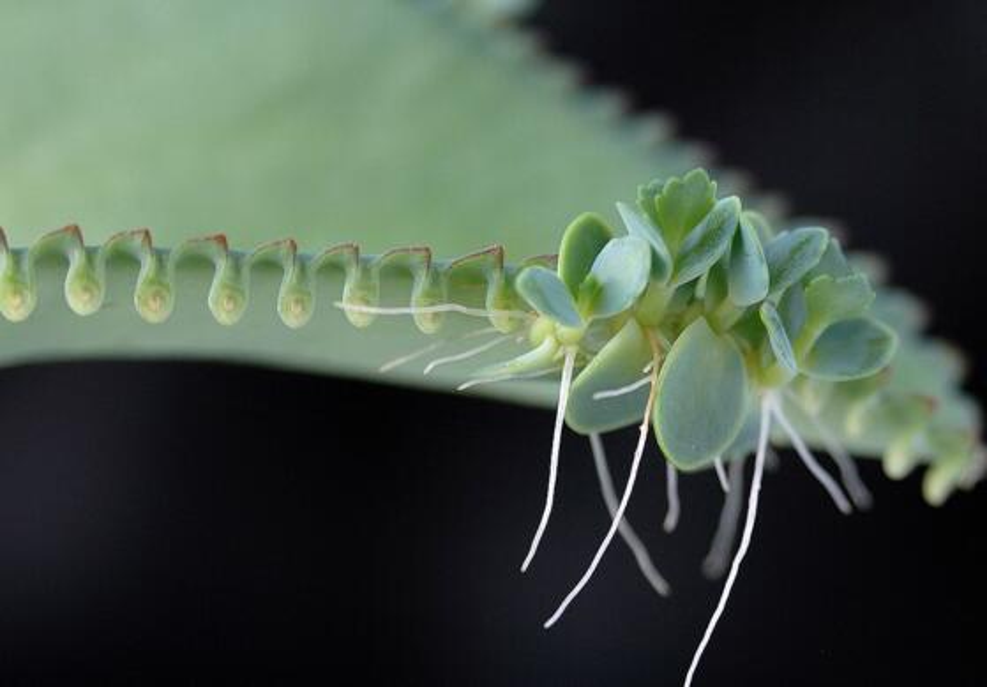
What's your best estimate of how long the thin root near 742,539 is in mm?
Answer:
17 millimeters
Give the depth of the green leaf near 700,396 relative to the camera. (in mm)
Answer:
135 millimeters
